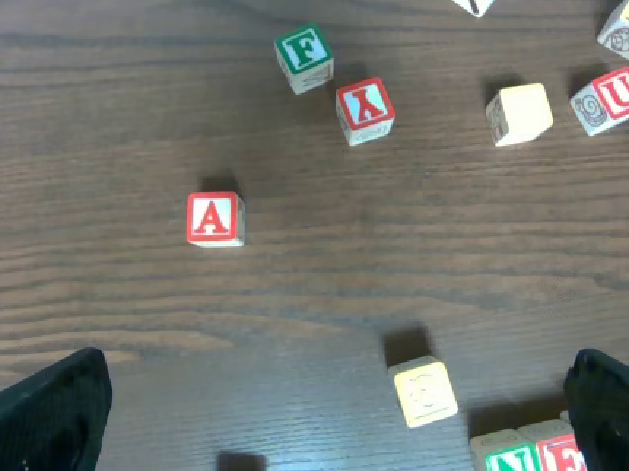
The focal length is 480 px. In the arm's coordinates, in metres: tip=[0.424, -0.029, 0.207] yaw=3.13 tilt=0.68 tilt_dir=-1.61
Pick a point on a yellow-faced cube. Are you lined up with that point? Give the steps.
Yellow-faced cube: pixel (421, 375)
Spot straight below the gripper: (322, 335)
Offset right in the image ~ 0.056 m
Offset up in the image ~ -0.020 m
Image right, in the arm's axes = (cos(yaw), sin(yaw)) = (cos(3.13), sin(3.13)) = (-1.000, 0.012)
Image up, in the arm's axes = (-sin(yaw), cos(yaw)) = (-0.012, -1.000)
Move = offset right * image right + offset up * image up = 0.056 * (-1.000, 0.012) + (-0.020) * (-0.012, -1.000) = (-0.056, 0.021) m
Goal = tip + move = (0.424, -0.029) + (-0.056, 0.021) = (0.368, -0.008) m
Length of the move = sqrt((-0.056)**2 + 0.021**2) = 0.060 m
Lined up (within 0.02 m)? 0.060 >= 0.02, so no
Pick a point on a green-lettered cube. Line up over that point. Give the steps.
Green-lettered cube: pixel (304, 50)
Spot straight below the gripper: (322, 335)
Offset right in the image ~ -0.016 m
Offset up in the image ~ 0.183 m
Image right, in the arm's axes = (cos(yaw), sin(yaw)) = (cos(3.13), sin(3.13)) = (-1.000, 0.012)
Image up, in the arm's axes = (-sin(yaw), cos(yaw)) = (-0.012, -1.000)
Move = offset right * image right + offset up * image up = -0.016 * (-1.000, 0.012) + 0.183 * (-0.012, -1.000) = (0.014, -0.183) m
Goal = tip + move = (0.424, -0.029) + (0.014, -0.183) = (0.438, -0.212) m
Length of the move = sqrt(0.014**2 + (-0.183)**2) = 0.184 m
Already lined up (within 0.02 m)? 0.184 >= 0.02, so no
